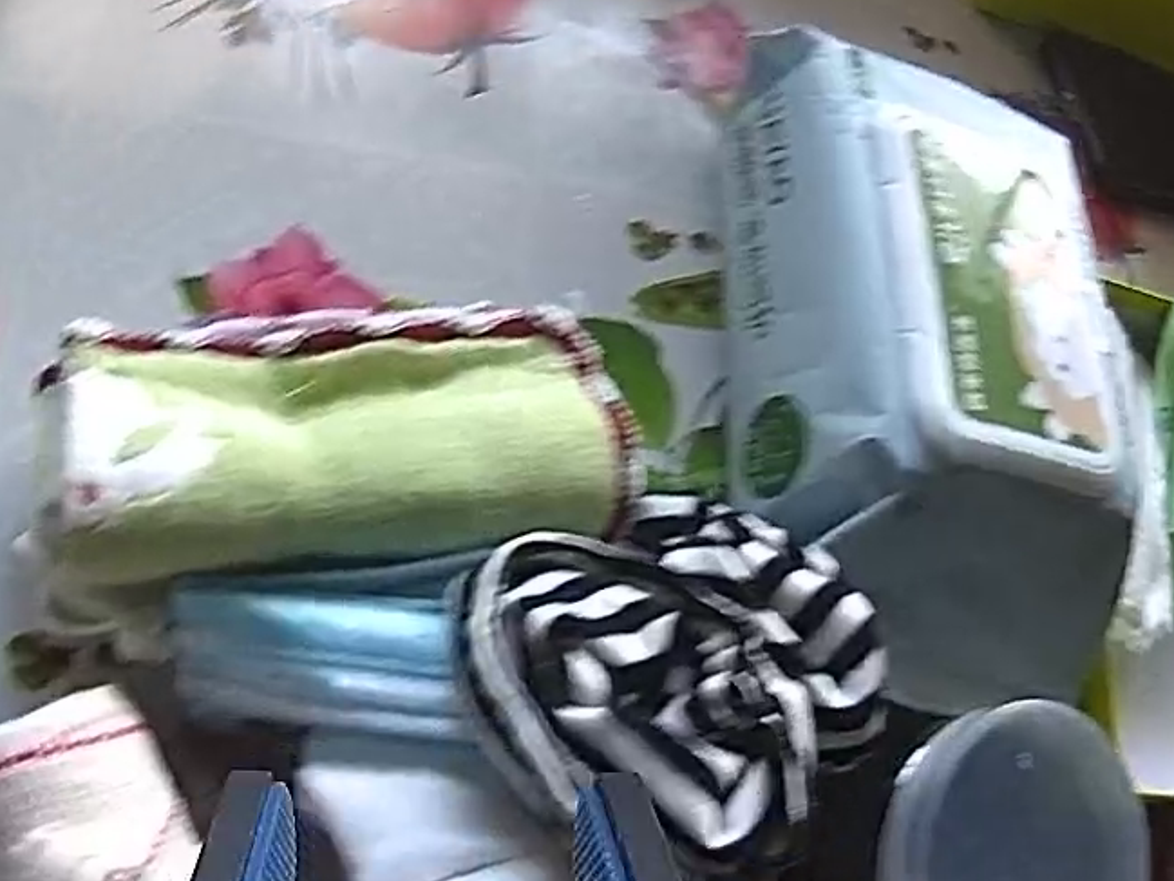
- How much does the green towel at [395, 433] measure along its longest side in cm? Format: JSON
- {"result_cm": 11.5}
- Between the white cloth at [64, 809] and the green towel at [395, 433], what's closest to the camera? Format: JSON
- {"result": "white cloth"}
